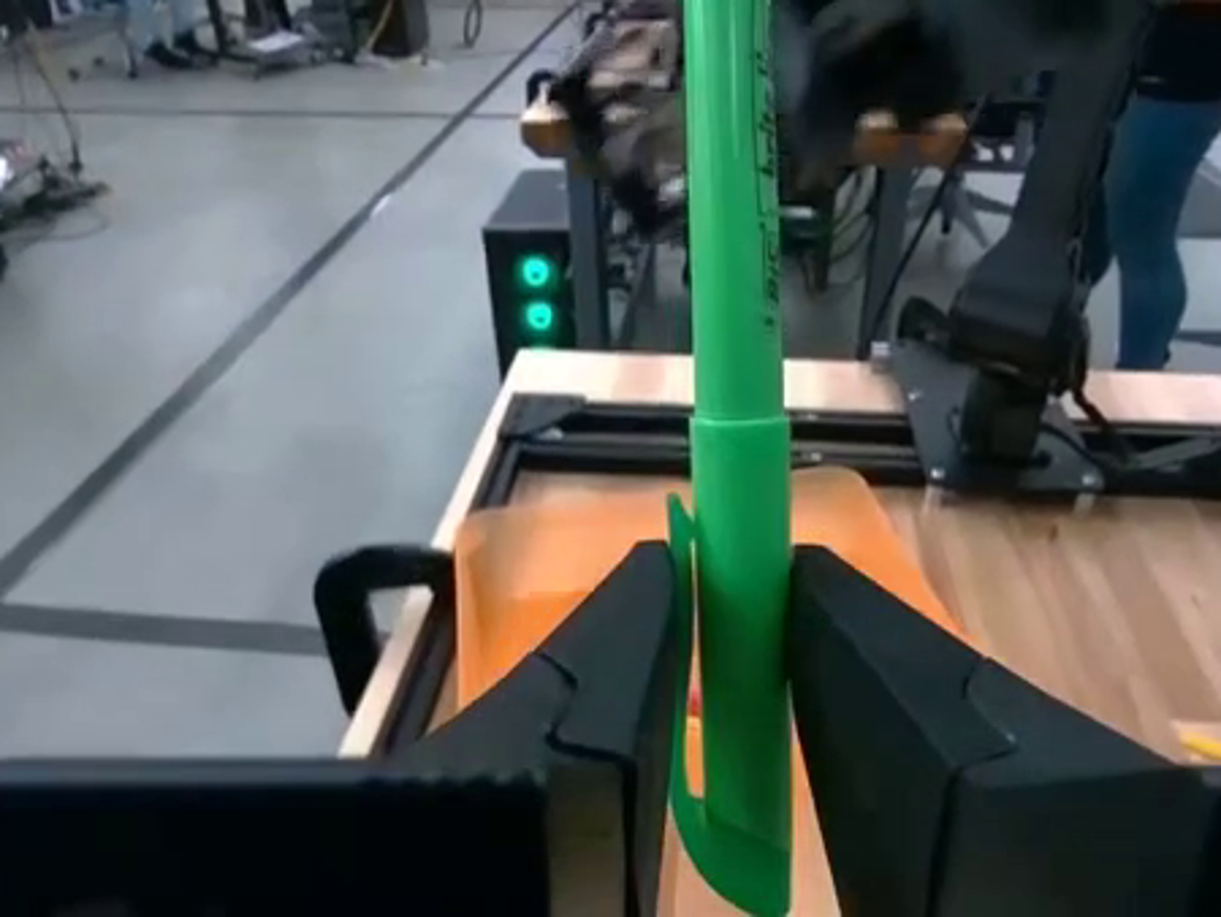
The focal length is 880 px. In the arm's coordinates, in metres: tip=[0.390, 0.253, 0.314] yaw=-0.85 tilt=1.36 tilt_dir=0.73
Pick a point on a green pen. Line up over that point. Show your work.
Green pen: at (731, 348)
Spot straight below the gripper: (746, 589)
Error right in the picture: about -0.002 m
Error up in the picture: about 0.006 m
Picture right, in the arm's axes = (cos(yaw), sin(yaw)) = (cos(-0.85), sin(-0.85)) = (0.660, -0.751)
Picture up, in the arm's axes = (-sin(yaw), cos(yaw)) = (0.751, 0.660)
Move = error right * picture right + error up * picture up = -0.002 * (0.660, -0.751) + 0.006 * (0.751, 0.660) = (0.003, 0.005) m
Goal = tip + move = (0.390, 0.253) + (0.003, 0.005) = (0.393, 0.258) m
Length of the move = sqrt(0.003^2 + 0.005^2) = 0.006 m
Lined up before the move (within 0.02 m)? 0.006 < 0.02, so yes
